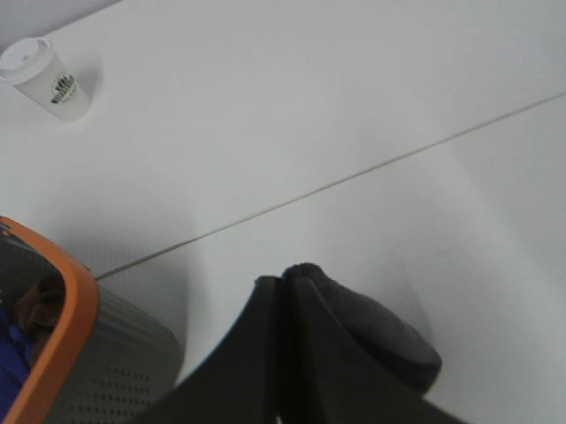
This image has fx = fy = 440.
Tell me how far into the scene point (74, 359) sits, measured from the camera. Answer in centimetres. ~31.4cm
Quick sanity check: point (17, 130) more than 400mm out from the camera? yes
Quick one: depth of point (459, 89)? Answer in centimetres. ~54.3cm
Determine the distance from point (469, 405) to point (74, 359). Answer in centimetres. ~31.9cm
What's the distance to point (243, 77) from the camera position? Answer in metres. ~0.670m
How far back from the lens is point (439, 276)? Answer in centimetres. ~43.5cm
